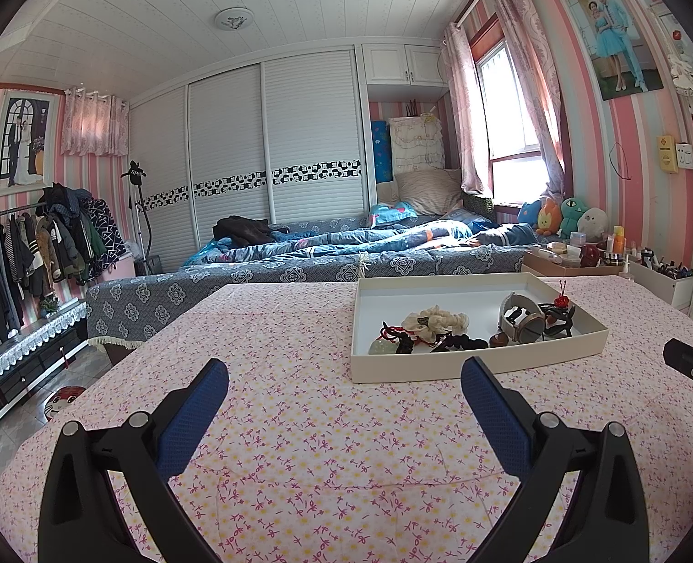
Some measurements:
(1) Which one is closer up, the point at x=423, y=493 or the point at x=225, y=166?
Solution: The point at x=423, y=493.
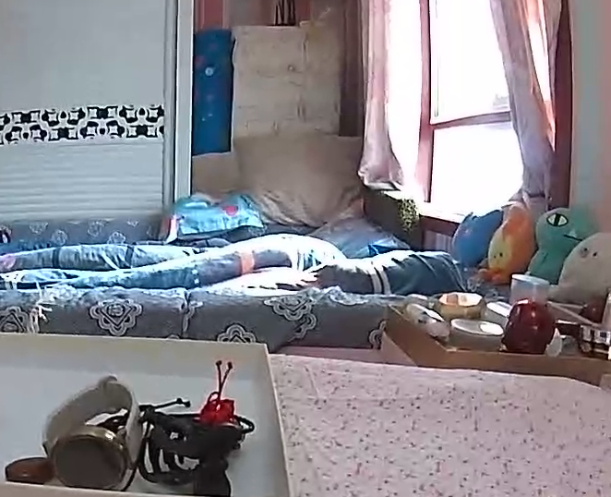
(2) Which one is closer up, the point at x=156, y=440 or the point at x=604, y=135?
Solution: The point at x=156, y=440.
